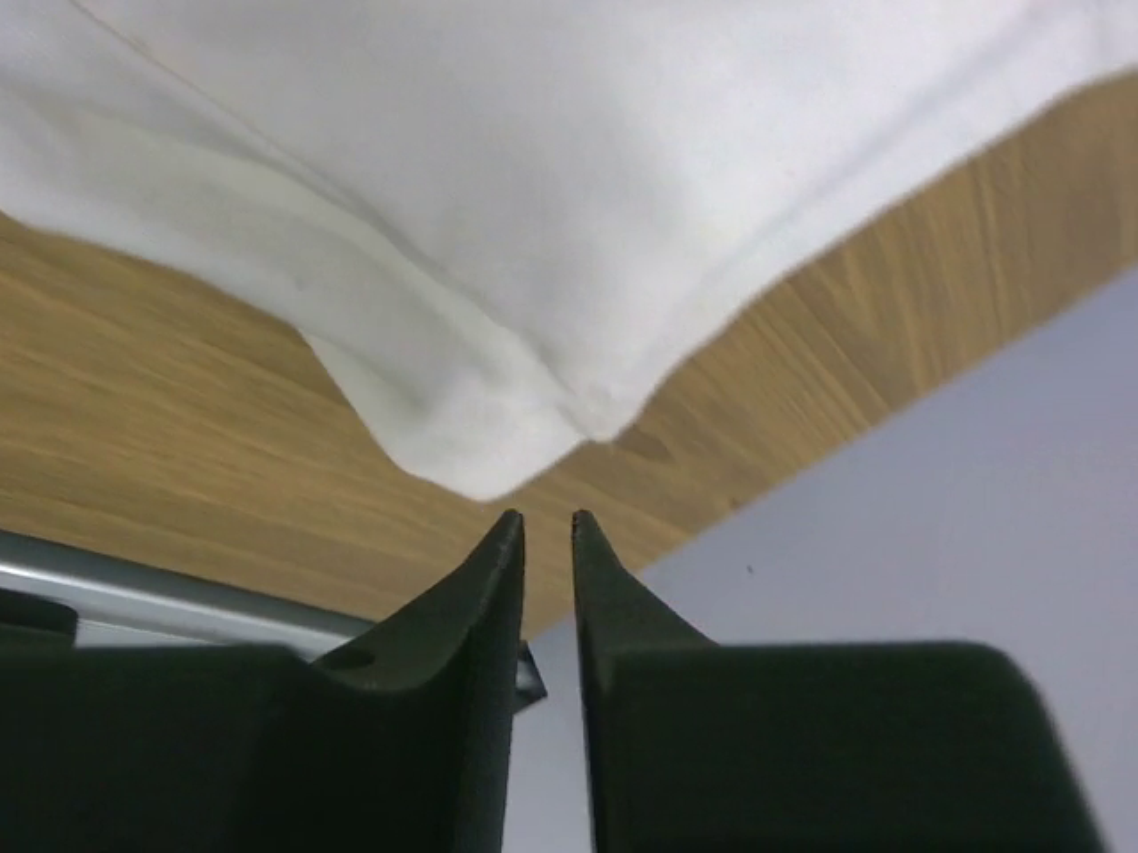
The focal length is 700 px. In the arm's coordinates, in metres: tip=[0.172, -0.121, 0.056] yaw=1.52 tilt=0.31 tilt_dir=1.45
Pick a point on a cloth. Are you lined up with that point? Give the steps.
Cloth: pixel (504, 205)
Where the gripper would land: (492, 374)
Gap right in the picture ~ 0.007 m
Gap up in the picture ~ 0.047 m
Picture right, in the arm's axes = (cos(yaw), sin(yaw)) = (cos(1.52), sin(1.52)) = (0.051, 0.999)
Picture up, in the arm's axes = (-sin(yaw), cos(yaw)) = (-0.999, 0.051)
Move = gap right * picture right + gap up * picture up = 0.007 * (0.051, 0.999) + 0.047 * (-0.999, 0.051) = (-0.047, 0.009) m
New position = tip + move = (0.172, -0.121) + (-0.047, 0.009) = (0.125, -0.112) m
Length of the move = sqrt((-0.047)**2 + 0.009**2) = 0.048 m
Lined up (within 0.02 m)? 0.048 >= 0.02, so no
